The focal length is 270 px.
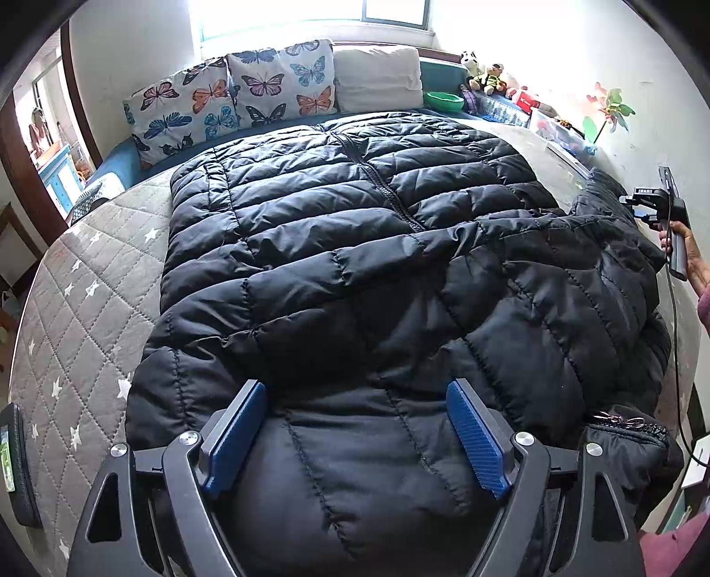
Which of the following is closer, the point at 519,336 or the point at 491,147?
the point at 519,336

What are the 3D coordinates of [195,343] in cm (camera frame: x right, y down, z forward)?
(-8.1, 1.9, 11.8)

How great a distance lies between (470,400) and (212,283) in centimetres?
16.1

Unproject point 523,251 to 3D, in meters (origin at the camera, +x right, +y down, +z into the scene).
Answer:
(0.107, -0.034, 0.150)

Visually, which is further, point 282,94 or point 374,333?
point 282,94

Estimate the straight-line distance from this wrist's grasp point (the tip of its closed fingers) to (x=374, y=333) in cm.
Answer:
2.3

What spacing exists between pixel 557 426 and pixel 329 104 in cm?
159.2

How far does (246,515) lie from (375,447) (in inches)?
2.25

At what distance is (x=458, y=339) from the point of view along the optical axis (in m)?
0.13

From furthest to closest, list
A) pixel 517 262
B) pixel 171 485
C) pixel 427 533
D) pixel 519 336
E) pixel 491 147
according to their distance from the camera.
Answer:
pixel 491 147
pixel 517 262
pixel 519 336
pixel 427 533
pixel 171 485

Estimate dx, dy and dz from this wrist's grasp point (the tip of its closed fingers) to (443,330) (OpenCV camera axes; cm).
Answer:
(4.4, -2.2, 0.3)

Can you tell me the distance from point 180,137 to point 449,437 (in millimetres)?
1569

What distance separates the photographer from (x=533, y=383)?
0.11 meters

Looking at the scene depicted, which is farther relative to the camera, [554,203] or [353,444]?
[554,203]

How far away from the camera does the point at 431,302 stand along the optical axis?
0.464ft

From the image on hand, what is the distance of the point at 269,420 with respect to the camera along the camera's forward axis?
4.28 inches

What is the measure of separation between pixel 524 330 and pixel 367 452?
0.10m

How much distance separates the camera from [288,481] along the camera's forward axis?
0.09 metres

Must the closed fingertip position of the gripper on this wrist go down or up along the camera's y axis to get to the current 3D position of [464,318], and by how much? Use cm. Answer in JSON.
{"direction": "up", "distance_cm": 2.8}

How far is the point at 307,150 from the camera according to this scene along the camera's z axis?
27.1cm

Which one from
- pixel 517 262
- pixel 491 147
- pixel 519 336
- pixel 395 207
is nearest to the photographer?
pixel 519 336

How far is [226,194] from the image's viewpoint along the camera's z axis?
0.716 feet

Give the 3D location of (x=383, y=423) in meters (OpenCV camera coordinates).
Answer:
(0.011, 0.050, 0.108)

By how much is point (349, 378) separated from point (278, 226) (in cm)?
12.7

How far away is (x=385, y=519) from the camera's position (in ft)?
0.25

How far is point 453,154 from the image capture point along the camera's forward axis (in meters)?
0.26

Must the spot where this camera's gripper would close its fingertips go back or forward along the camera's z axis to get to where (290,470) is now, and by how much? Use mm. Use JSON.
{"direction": "back", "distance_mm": 42}
